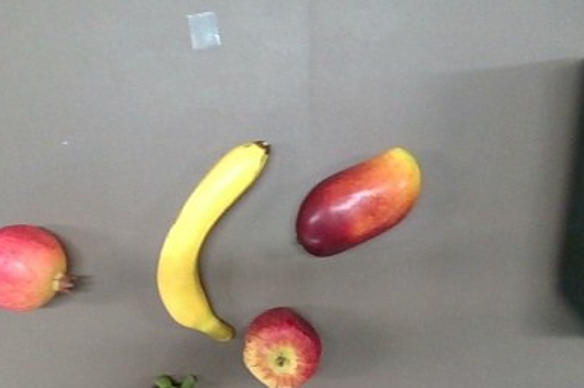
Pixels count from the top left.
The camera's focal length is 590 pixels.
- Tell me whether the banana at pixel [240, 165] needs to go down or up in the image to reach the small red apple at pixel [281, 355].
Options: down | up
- down
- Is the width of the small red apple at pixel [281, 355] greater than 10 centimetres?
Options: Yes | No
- No
